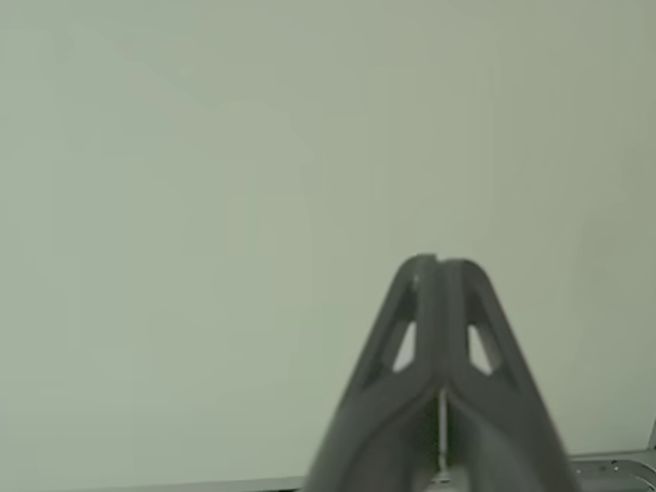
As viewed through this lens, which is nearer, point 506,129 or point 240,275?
point 506,129

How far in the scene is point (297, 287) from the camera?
0.837m

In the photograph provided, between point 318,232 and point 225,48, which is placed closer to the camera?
point 225,48

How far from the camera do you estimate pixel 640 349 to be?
881 millimetres

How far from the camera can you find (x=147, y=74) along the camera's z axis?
704mm

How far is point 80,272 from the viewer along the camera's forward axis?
2.720 ft

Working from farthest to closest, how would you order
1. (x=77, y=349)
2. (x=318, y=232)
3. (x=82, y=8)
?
(x=77, y=349) → (x=318, y=232) → (x=82, y=8)

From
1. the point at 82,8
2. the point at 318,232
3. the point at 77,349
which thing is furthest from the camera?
the point at 77,349

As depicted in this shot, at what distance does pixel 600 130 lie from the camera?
71.7cm

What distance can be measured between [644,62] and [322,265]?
15.76 inches

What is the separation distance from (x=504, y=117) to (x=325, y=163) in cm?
18.8

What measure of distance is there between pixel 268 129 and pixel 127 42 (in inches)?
5.92

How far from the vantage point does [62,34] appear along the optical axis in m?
0.686

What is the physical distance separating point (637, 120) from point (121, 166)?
0.527m

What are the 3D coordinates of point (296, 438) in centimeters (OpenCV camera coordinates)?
(-3.9, 25.1, 97.1)

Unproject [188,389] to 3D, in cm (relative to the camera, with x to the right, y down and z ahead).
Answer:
(-16.8, 17.6, 92.5)

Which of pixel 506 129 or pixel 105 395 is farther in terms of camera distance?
pixel 105 395

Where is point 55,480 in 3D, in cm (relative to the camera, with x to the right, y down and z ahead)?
(-35.7, 31.1, 101.9)

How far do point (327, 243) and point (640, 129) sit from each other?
35.4 centimetres

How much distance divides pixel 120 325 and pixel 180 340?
0.228 ft

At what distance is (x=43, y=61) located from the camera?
70.2 centimetres

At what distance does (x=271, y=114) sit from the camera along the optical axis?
0.722m

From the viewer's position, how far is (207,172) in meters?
0.759
